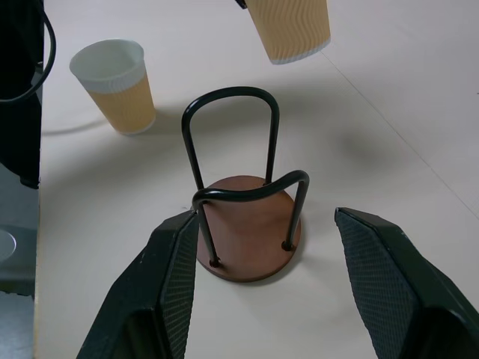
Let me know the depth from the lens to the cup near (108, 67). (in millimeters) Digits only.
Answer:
328
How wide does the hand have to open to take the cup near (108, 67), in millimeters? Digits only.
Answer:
64
